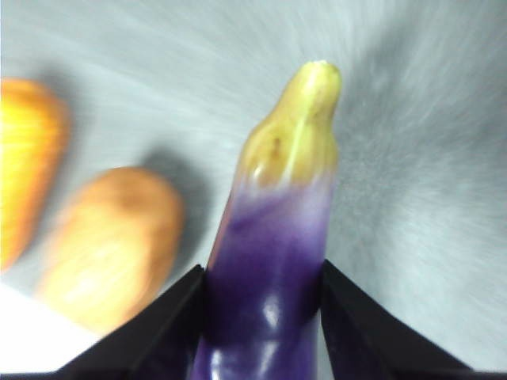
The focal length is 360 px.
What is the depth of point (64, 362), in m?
0.249
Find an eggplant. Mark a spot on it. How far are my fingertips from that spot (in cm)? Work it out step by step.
Where the fingertips would meet: pixel (262, 274), depth ≈ 12.3 cm
Eggplant: pixel (266, 259), depth ≈ 9.6 cm
Ahead = object depth − fingertip depth = 9.6 − 12.3 = -2.7 cm
Right of the fingertips ≈ 0.1 cm
Down from the fingertips ≈ -1.1 cm
Straight-line distance = √(ahead² + right² + down²) = √((-2.7)² + 0.1² + (-1.1)²) = 2.9 cm
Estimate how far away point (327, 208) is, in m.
0.111
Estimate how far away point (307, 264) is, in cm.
9.9
